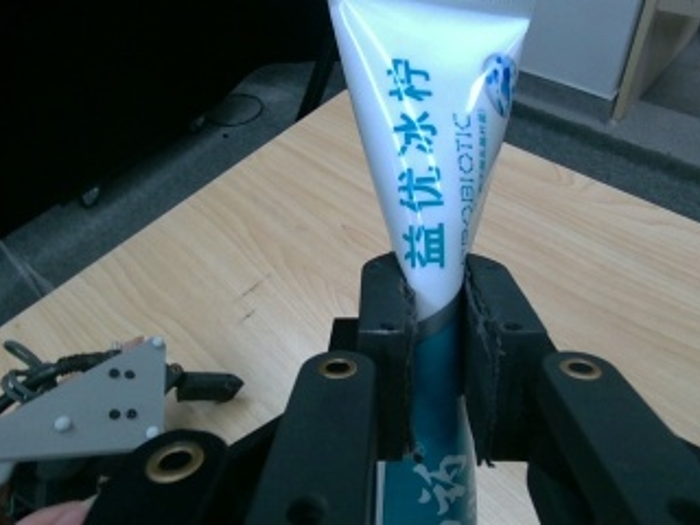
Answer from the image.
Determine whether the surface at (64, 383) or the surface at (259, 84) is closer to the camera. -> The surface at (64, 383).
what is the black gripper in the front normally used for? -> grabbing and holding things
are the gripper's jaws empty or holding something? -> they're closed around something, so they're not empty.
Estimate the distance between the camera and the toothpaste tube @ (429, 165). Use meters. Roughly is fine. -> 0.08 m.
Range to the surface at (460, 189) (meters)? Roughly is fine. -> 0.09 m.
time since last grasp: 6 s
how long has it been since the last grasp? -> it's been 6 seconds since the last grasp.
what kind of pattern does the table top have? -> it has a light wood grain pattern.
